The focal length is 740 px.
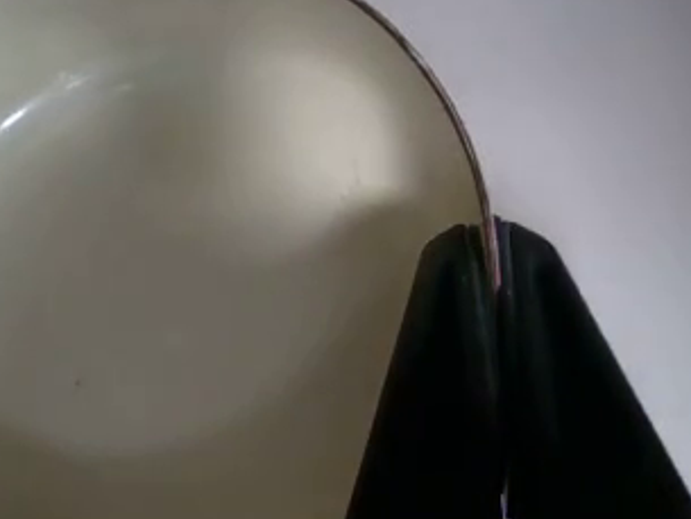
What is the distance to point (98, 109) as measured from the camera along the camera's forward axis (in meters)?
0.187

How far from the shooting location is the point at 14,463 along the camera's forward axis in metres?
0.178

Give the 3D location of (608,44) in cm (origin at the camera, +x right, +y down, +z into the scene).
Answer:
(6.6, -5.4, 18.0)

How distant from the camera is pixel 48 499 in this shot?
0.176 m

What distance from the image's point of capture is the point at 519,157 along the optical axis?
0.179 metres

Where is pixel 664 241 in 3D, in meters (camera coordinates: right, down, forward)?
(0.077, -0.004, 0.170)

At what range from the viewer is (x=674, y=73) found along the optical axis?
0.579ft

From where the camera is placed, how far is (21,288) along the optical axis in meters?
0.187

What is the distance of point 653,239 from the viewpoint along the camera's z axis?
0.171 m

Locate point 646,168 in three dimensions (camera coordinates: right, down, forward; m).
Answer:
(0.074, -0.022, 0.174)

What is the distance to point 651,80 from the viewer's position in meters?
0.177

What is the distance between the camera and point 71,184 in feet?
0.614
